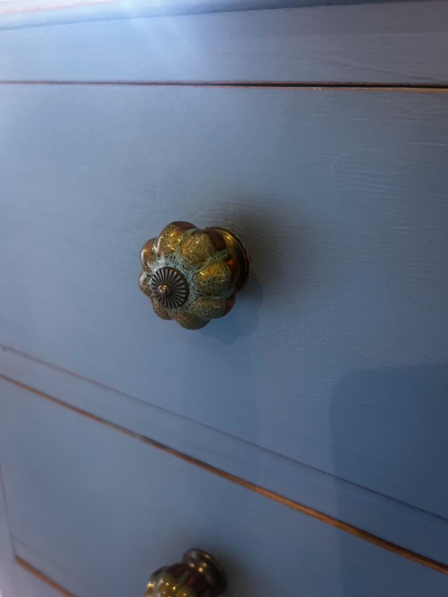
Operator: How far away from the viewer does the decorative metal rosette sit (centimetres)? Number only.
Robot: 21.6
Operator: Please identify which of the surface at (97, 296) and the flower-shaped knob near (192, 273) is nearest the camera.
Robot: flower-shaped knob near (192, 273)
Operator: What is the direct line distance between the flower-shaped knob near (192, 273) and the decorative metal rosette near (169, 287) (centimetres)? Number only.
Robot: 1.0
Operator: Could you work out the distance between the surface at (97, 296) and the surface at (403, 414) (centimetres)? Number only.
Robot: 15.6
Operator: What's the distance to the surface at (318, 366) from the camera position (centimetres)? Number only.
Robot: 23.2
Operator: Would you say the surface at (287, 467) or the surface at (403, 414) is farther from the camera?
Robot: surface at (287, 467)
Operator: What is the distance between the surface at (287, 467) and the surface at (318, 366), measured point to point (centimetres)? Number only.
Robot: 5.2
